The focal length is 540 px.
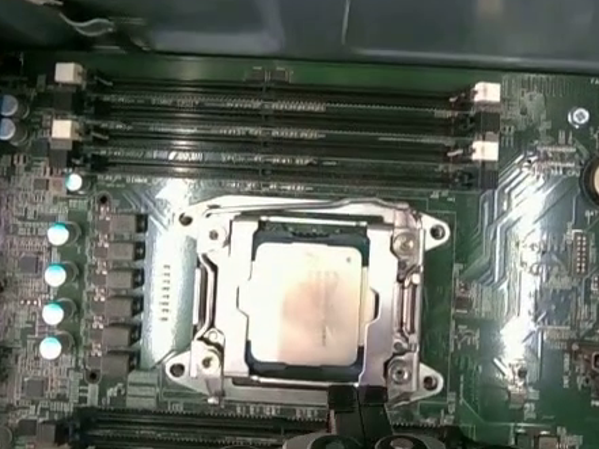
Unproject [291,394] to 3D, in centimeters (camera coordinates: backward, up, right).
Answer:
(-20.1, -6.2, -0.3)

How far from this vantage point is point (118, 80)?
0.203m

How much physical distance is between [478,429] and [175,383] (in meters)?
0.114

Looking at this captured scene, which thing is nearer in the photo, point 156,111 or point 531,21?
point 531,21

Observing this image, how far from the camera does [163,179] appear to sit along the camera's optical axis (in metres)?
0.204

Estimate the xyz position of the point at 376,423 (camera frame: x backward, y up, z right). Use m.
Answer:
(-0.134, -0.049, 0.019)

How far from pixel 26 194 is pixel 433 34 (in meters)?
0.160

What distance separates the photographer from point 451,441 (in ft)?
0.644

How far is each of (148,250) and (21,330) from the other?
57mm

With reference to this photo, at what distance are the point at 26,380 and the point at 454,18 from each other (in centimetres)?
19.8

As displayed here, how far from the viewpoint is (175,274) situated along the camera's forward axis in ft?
0.669

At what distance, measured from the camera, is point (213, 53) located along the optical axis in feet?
0.672

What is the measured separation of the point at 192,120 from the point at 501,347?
5.65 inches

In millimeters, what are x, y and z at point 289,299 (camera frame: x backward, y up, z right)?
(-195, -27, -3)

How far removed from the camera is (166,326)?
20.4 cm

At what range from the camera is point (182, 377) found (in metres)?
0.203

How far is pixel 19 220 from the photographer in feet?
0.679

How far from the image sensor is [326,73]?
0.200 meters

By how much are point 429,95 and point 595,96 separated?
0.210 feet

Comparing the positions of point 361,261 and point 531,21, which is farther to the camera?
point 361,261
